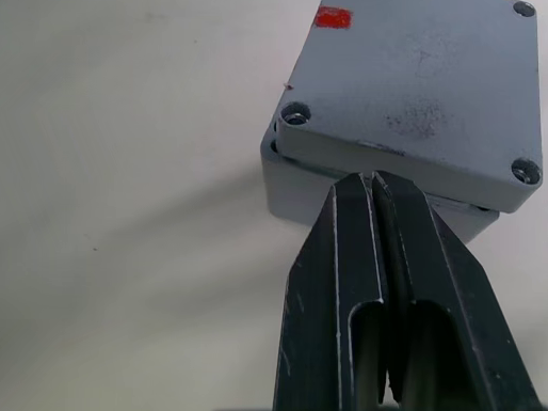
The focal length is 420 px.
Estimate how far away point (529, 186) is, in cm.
10.1
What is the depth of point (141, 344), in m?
0.122
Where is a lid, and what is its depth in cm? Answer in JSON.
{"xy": [422, 101], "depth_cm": 11.1}
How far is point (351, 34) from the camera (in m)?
0.122
